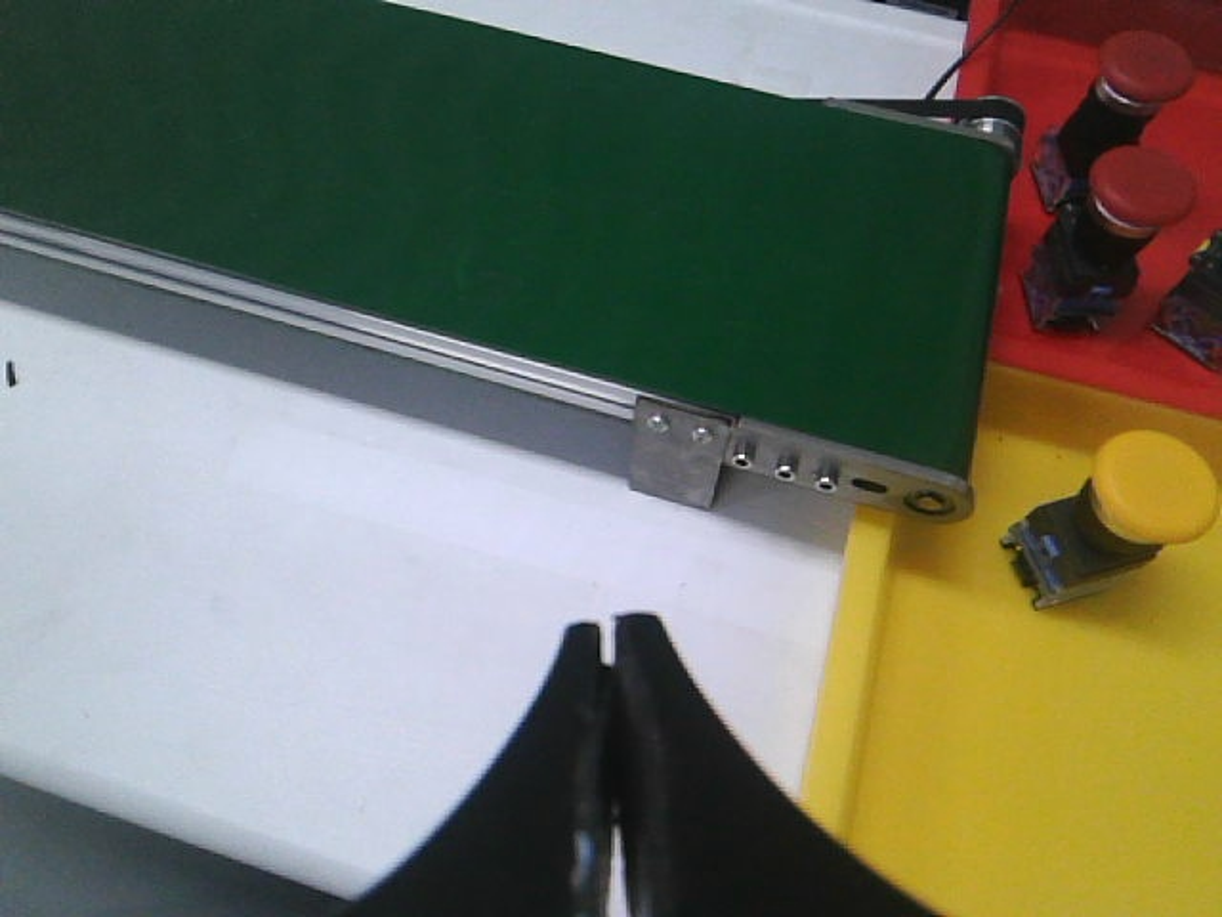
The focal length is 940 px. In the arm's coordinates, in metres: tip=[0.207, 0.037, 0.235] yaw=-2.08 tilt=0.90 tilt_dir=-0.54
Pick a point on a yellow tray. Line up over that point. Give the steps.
Yellow tray: pixel (1016, 759)
Spot straight below the gripper: (603, 888)
Gap right in the image ~ 0.142 m
Gap up in the image ~ 0.038 m
Image right, in the arm's axes = (cos(yaw), sin(yaw)) = (cos(-2.08), sin(-2.08)) = (-0.487, -0.873)
Image up, in the arm's axes = (-sin(yaw), cos(yaw)) = (0.873, -0.487)
Move = gap right * image right + gap up * image up = 0.142 * (-0.487, -0.873) + 0.038 * (0.873, -0.487) = (-0.036, -0.142) m
Goal = tip + move = (0.207, 0.037) + (-0.036, -0.142) = (0.171, -0.105) m
Distance to move = sqrt((-0.036)**2 + (-0.142)**2) = 0.146 m
Lined up already (within 0.02 m)? 0.146 >= 0.02, so no
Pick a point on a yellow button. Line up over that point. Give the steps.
Yellow button: pixel (1156, 488)
Spot straight below the gripper: (603, 888)
Gap right in the image ~ 0.170 m
Gap up in the image ~ 0.102 m
Image right, in the arm's axes = (cos(yaw), sin(yaw)) = (cos(-2.08), sin(-2.08)) = (-0.487, -0.873)
Image up, in the arm's axes = (-sin(yaw), cos(yaw)) = (0.873, -0.487)
Move = gap right * image right + gap up * image up = 0.170 * (-0.487, -0.873) + 0.102 * (0.873, -0.487) = (0.006, -0.198) m
Goal = tip + move = (0.207, 0.037) + (0.006, -0.198) = (0.213, -0.161) m
Distance to move = sqrt(0.006**2 + (-0.198)**2) = 0.198 m
Lined up already (within 0.02 m)? 0.198 >= 0.02, so no
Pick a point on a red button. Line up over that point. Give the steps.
Red button: pixel (1142, 65)
Spot straight below the gripper: (603, 888)
Gap right in the image ~ 0.220 m
Gap up in the image ~ 0.290 m
Image right, in the arm's axes = (cos(yaw), sin(yaw)) = (cos(-2.08), sin(-2.08)) = (-0.487, -0.873)
Image up, in the arm's axes = (-sin(yaw), cos(yaw)) = (0.873, -0.487)
Move = gap right * image right + gap up * image up = 0.220 * (-0.487, -0.873) + 0.290 * (0.873, -0.487) = (0.146, -0.333) m
Goal = tip + move = (0.207, 0.037) + (0.146, -0.333) = (0.353, -0.296) m
Distance to move = sqrt(0.146**2 + (-0.333)**2) = 0.364 m
Lined up already (within 0.02 m)? 0.364 >= 0.02, so no
